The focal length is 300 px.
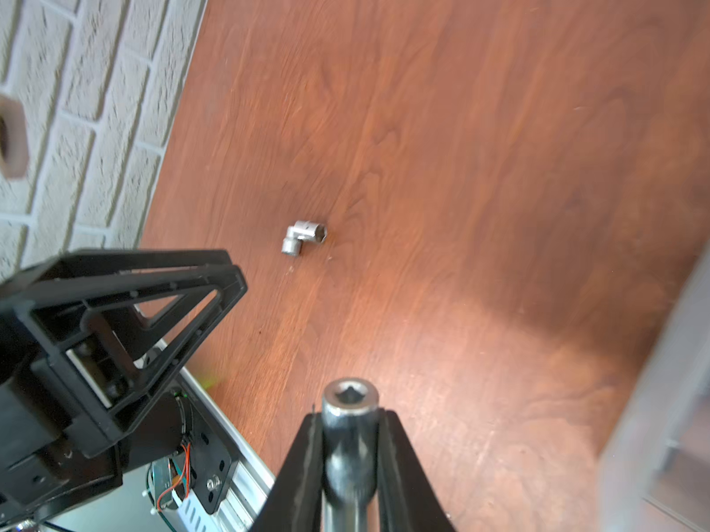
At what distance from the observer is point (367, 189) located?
0.253 metres

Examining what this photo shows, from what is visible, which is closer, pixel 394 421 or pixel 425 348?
pixel 394 421

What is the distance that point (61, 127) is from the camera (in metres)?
0.414

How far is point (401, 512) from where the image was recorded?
5.3 cm

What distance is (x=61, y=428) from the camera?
114 mm

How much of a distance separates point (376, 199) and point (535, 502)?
21.0 centimetres

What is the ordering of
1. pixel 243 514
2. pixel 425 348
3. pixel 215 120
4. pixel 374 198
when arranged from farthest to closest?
pixel 215 120
pixel 243 514
pixel 374 198
pixel 425 348

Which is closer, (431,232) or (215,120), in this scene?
(431,232)

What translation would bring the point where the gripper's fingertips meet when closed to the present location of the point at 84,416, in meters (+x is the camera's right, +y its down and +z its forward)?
(-0.104, 0.005, 0.019)

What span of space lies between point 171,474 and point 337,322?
0.841 feet

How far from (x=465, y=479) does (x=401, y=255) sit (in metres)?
0.144

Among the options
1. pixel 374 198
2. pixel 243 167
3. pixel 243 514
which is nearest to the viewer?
pixel 374 198

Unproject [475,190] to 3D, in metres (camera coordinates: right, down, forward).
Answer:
(0.081, -0.048, 0.203)

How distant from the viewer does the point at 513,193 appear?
0.623 feet

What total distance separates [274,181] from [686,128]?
304 millimetres

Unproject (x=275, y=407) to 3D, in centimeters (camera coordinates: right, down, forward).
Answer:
(-7.5, 12.4, 28.2)

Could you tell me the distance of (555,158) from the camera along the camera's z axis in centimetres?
18.0

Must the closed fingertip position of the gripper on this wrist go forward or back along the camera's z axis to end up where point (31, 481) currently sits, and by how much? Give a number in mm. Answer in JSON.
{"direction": "forward", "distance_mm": 21}

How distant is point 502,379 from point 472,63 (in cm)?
20.1

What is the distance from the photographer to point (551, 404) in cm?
17.1

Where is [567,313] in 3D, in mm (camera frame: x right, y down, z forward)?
(120, 25, 170)

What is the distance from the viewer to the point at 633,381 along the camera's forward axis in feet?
0.504

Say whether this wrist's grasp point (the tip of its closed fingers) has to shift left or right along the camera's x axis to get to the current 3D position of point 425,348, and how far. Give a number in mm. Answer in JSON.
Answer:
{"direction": "right", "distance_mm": 50}

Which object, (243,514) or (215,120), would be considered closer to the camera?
(243,514)

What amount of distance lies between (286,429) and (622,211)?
28.7cm

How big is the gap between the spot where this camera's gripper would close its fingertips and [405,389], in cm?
13.2

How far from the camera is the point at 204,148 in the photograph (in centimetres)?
39.7
